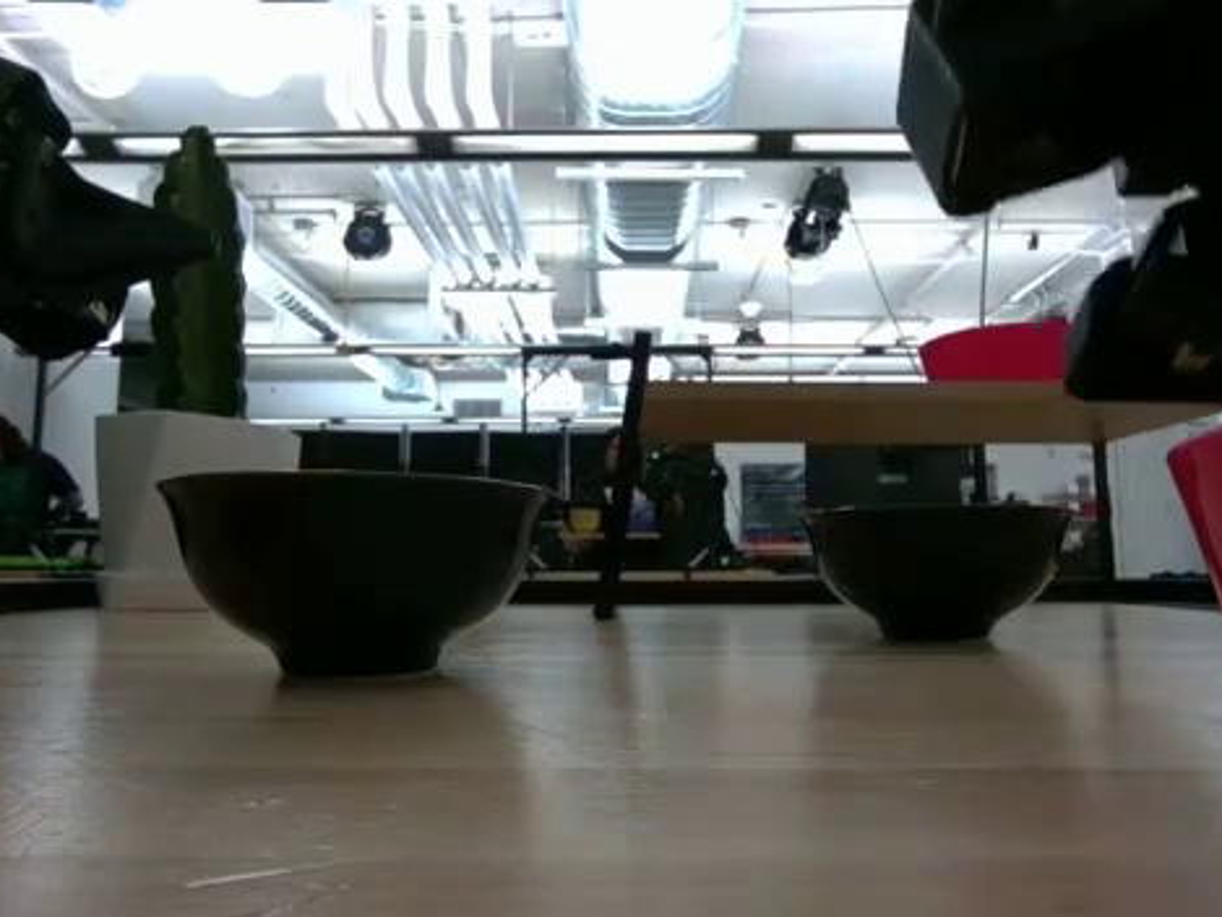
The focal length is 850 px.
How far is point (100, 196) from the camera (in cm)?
39.0
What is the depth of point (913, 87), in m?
0.20
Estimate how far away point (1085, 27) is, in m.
0.17
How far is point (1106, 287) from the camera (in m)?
0.23
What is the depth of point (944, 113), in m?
0.18
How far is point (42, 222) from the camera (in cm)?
38.2
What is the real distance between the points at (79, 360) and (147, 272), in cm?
9.7
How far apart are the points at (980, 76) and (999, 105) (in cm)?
1.5
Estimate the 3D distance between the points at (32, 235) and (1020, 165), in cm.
39.4
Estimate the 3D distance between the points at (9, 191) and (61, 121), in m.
0.09
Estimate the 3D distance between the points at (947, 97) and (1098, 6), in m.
0.03
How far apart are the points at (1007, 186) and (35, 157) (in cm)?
39.4
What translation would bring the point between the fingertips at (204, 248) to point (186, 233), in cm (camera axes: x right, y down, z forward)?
-0.6, -0.6, -0.6
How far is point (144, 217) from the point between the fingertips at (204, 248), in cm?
2.8
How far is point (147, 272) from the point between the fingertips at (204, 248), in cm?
2.8
